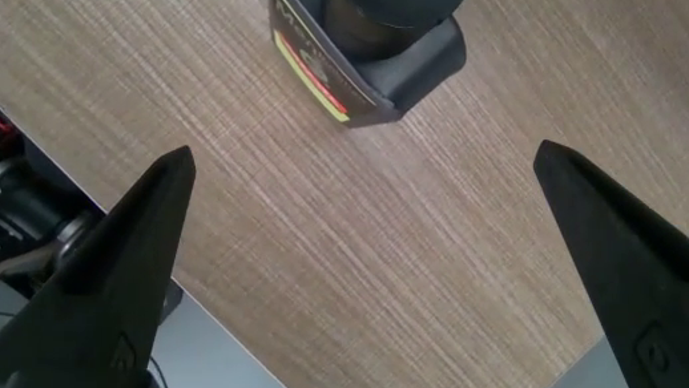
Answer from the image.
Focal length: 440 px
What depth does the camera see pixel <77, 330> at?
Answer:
71 millimeters.
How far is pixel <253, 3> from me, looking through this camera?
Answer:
222 millimeters.
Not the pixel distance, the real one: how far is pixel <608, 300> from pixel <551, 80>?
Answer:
194 millimeters.
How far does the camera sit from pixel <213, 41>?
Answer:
222 millimeters.
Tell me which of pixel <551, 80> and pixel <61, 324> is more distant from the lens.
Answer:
Pixel <551, 80>.
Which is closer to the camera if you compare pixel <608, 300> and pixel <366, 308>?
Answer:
Pixel <608, 300>.
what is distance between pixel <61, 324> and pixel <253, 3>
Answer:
193 millimeters.
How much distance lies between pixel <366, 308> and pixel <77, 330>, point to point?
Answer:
203 millimeters.
